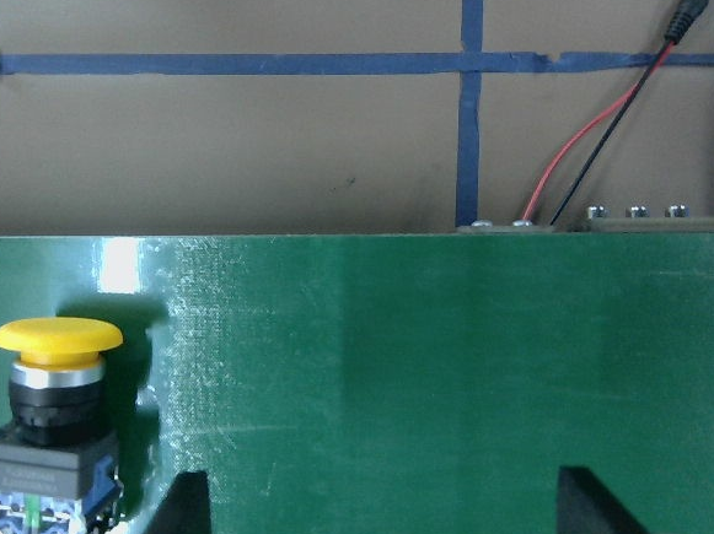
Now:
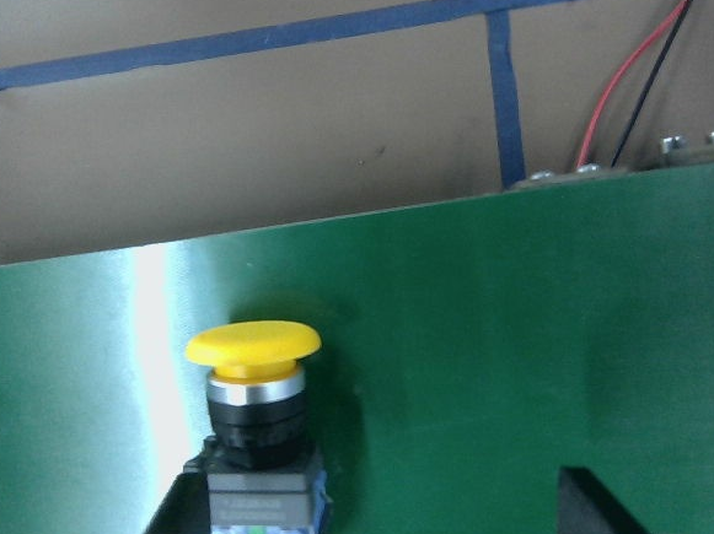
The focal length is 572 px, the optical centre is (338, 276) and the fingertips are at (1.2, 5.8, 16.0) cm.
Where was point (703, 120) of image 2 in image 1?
[640, 195]
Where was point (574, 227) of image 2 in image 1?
[502, 272]
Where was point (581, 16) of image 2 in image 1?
[544, 87]
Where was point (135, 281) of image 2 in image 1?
[103, 268]
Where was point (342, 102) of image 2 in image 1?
[322, 132]
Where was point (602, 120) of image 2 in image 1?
[550, 182]
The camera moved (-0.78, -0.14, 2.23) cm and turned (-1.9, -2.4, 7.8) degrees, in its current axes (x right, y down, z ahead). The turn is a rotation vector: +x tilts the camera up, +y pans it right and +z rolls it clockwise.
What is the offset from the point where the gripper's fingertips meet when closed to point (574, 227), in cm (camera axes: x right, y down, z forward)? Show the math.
In image 1: (502, 272)
Lens distortion: small
Corrected for the turn = (502, 272) rotated by (1.9, 2.4, -7.8) degrees = (525, 229)
Disparity in x = 525 - 574 = -49 px
Pixels from centre = 525 - 338 = 187 px
Depth = (focal length * move right - pixels from centre * move ahead) / disparity = (572 * (-0.78) - 187 * 2.23) / (-49) = (-446.16 - 417.01) / (-49) = -863.17 / (-49) = 17.6 cm
Right of the camera = (x - centre x) * depth / focal length = (574 - 338) * 17.6 / 572 = 7.3 cm
Down from the camera = (y - centre y) * depth / focal length = (227 - 276) * 17.6 / 572 = -1.5 cm
From the fingertips = (right, down, depth) - fingertips = (7.3, -1.5, 17.6) - (1.2, 5.8, 16.0) = (6.1, -7.3, 1.6) cm
Between the fingers? no
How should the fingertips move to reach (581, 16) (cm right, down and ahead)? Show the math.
In image 1: (544, 87)
Lens distortion: small
Corrected for the turn = (544, 87) rotated by (1.9, 2.4, -7.8) degrees = (544, 34)
Disparity in x = 544 - 581 = -37 px
Pixels from centre = 544 - 338 = 206 px
Depth = (focal length * move right - pixels from centre * move ahead) / disparity = (572 * (-0.78) - 206 * 2.23) / (-37) = (-446.16 - 459.38) / (-37) = -905.54 / (-37) = 24.5 cm
Right of the camera = (x - centre x) * depth / focal length = (581 - 338) * 24.5 / 572 = 10.4 cm
Down from the camera = (y - centre y) * depth / focal length = (16 - 276) * 24.5 / 572 = -11.1 cm
From the fingertips = (right, down, depth) - fingertips = (10.4, -11.1, 24.5) - (1.2, 5.8, 16.0) = (9.2, -16.9, 8.5) cm
Between the fingers? no
